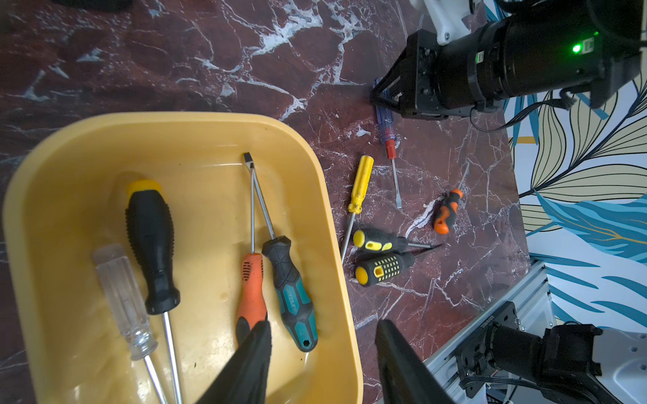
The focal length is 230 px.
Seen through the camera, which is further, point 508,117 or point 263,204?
point 508,117

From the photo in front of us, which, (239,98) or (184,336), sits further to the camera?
(239,98)

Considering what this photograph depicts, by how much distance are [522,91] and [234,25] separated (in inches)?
10.19

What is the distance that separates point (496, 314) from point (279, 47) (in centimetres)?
53.1

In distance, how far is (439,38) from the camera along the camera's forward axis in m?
0.215

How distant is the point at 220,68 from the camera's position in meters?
0.212

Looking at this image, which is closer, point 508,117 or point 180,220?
point 180,220

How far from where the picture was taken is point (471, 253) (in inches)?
15.93

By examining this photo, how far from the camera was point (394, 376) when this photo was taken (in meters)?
0.073

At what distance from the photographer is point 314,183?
183 mm

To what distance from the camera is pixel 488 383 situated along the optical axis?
0.366 meters

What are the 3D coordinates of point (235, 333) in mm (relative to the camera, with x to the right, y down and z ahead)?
(-71, 101, 184)

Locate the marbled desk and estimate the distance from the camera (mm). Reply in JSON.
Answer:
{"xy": [175, 53], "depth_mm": 194}

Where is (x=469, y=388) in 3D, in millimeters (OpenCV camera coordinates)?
(222, 265, 342)

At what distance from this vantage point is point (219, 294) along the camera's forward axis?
189 mm

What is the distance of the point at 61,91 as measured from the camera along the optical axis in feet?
0.512

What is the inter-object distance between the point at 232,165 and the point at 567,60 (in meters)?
0.251

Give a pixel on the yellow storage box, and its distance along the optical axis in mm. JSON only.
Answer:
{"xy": [211, 118], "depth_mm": 142}

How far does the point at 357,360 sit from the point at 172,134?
204 mm
